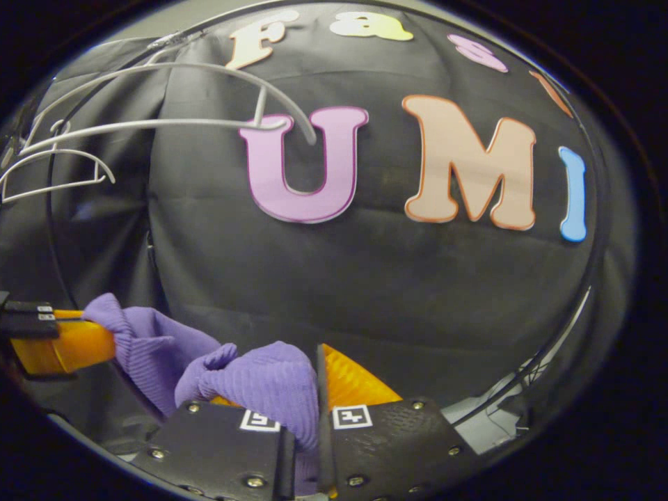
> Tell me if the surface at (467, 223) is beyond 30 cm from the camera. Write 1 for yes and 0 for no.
1
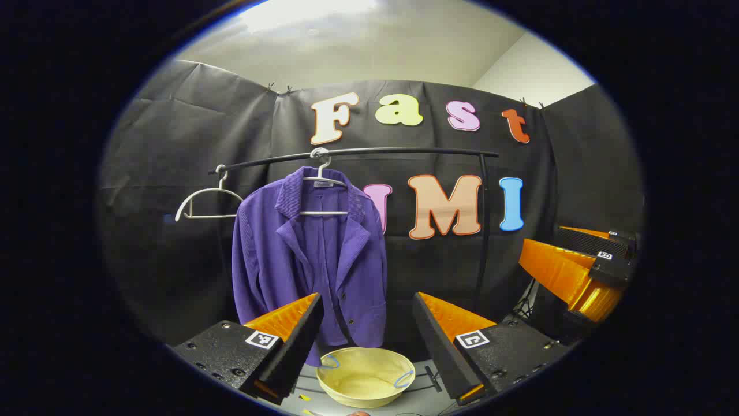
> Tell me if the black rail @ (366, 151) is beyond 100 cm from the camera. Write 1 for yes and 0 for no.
0
